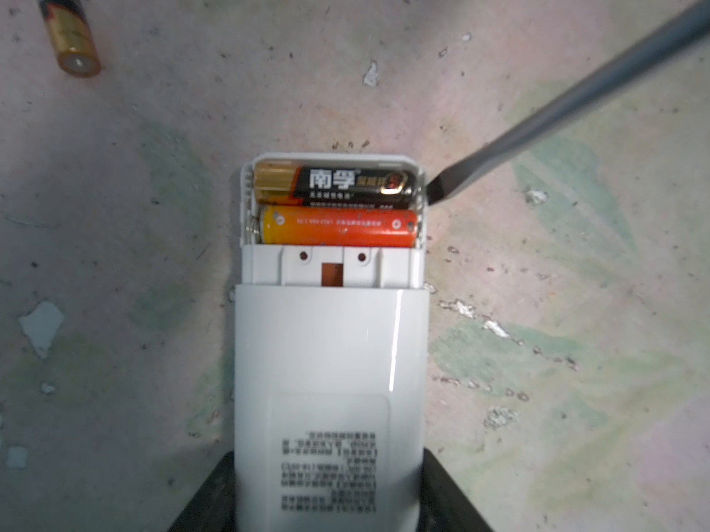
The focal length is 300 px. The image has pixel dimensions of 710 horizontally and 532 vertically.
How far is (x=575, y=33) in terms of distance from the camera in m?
0.11

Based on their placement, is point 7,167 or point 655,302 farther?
point 655,302

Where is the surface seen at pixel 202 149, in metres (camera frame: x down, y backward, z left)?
(-0.034, -0.093, 0.049)

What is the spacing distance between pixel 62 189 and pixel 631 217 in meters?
0.18

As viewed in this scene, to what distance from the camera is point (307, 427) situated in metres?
0.07

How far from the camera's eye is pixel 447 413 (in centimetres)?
9.8

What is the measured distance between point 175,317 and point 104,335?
0.078 ft

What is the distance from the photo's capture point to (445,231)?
0.328 ft

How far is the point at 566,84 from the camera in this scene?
106mm

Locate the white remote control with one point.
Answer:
[328,359]

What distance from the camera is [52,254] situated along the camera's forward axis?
86 mm

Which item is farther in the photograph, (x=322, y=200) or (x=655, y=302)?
(x=655, y=302)

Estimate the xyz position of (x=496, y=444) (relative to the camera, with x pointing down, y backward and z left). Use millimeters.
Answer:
(55, -99, -46)

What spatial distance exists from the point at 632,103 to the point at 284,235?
0.379 feet

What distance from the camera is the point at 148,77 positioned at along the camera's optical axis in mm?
92

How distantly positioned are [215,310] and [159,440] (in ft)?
0.14

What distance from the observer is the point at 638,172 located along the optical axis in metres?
0.11
